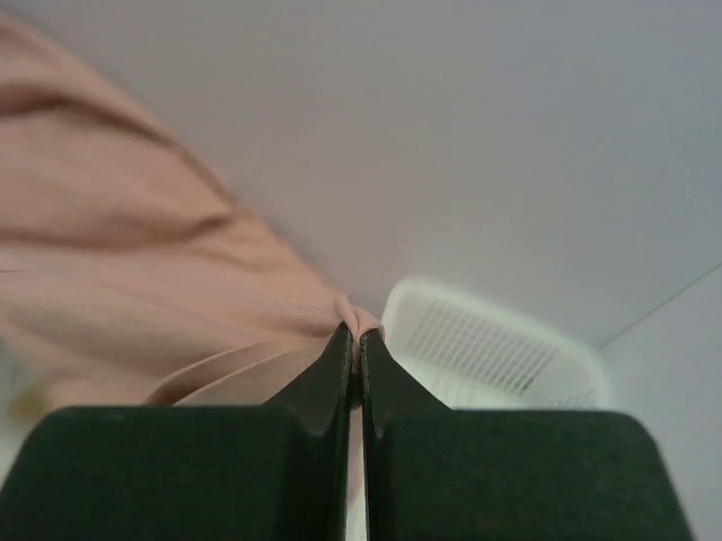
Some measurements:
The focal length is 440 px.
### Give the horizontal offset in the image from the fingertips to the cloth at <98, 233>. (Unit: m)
Looks like 0.187 metres left.

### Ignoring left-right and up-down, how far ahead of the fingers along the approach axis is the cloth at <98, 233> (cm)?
14.3 centimetres or so.

